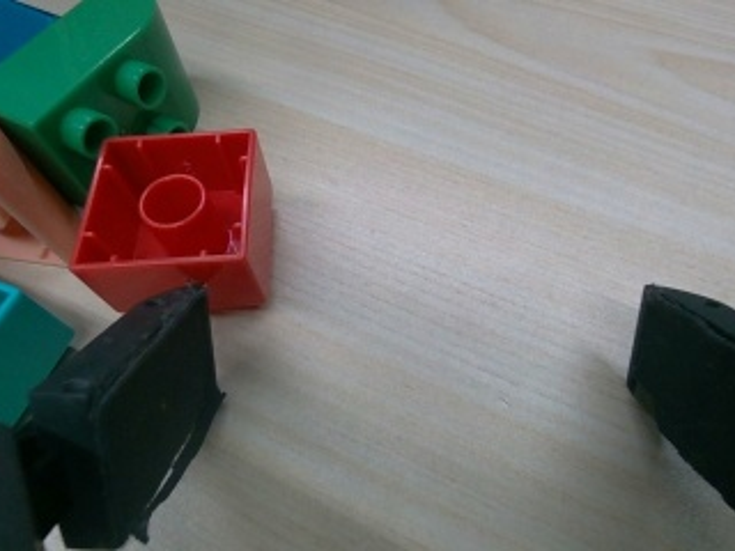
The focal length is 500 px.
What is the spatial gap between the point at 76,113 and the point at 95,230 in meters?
0.029

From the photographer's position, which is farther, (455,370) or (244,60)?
(244,60)

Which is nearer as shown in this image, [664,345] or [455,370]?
[664,345]

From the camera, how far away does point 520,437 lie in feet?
0.316

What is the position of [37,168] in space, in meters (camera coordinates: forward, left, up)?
(0.108, 0.071, 0.023)

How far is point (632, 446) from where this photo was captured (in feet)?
0.311

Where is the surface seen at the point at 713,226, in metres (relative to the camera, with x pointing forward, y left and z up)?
(0.118, -0.083, 0.012)

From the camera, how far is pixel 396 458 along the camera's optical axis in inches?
3.75

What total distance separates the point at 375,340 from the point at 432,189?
43 mm

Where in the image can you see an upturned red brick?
[178,216]

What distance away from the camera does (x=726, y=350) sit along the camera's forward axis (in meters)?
0.065

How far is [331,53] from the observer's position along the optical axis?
0.151 metres

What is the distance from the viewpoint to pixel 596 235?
0.386 ft

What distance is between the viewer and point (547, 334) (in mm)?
106

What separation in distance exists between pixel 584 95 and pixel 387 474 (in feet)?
0.379

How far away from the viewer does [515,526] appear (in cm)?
8.9

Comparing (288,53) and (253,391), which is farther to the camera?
(288,53)

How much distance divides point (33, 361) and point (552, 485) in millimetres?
100
